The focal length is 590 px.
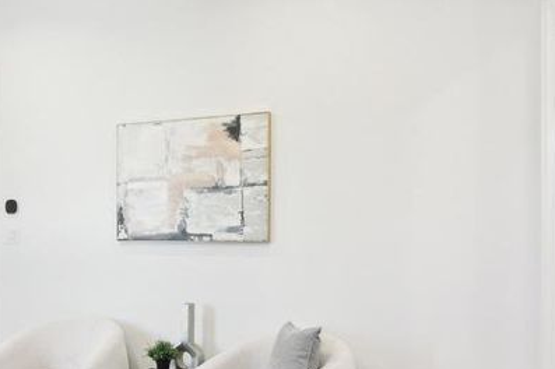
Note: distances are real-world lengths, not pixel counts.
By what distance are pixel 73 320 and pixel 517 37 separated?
2.91m

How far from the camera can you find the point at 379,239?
3241mm

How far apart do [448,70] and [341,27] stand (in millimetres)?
610

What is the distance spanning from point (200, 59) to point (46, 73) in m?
1.13

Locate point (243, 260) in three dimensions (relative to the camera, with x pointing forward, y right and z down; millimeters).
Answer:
(3402, -205, 446)

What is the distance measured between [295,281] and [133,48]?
1.79 meters

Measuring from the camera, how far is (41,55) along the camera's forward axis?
3.96 meters

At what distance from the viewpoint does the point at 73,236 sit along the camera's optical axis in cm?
375

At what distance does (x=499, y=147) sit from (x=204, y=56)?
170cm

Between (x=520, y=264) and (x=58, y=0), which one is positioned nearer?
(x=520, y=264)

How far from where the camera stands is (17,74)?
399 cm

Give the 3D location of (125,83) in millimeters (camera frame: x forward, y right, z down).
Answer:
(3756, -978, -634)

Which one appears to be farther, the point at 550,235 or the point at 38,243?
the point at 38,243

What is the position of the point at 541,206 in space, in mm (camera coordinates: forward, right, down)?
(3010, 1226, 121)

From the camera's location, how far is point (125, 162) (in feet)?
12.0

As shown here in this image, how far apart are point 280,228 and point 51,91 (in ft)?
6.06

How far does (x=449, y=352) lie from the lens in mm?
3089

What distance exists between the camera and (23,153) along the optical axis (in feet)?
12.8

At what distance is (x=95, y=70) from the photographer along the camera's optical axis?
12.6ft

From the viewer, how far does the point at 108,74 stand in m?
3.80
